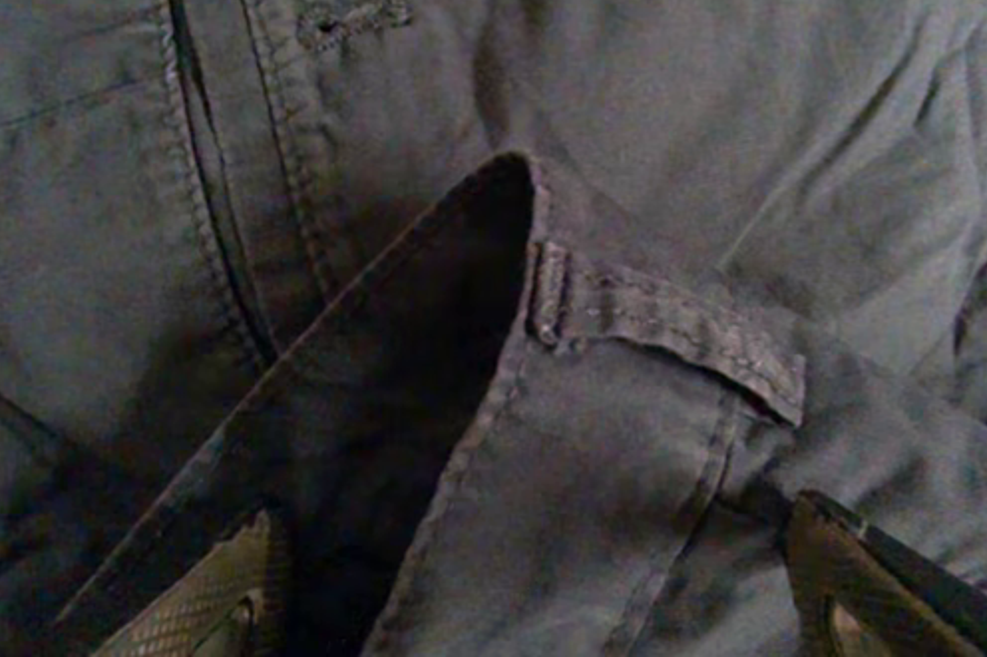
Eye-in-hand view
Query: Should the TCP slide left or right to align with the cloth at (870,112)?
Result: right
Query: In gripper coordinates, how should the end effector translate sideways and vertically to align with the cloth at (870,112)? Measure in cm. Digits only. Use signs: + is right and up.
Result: 7.9, 4.5
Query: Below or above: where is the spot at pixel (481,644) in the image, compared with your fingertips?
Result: below
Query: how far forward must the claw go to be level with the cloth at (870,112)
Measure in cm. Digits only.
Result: 8.8
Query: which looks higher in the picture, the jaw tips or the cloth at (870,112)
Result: the cloth at (870,112)
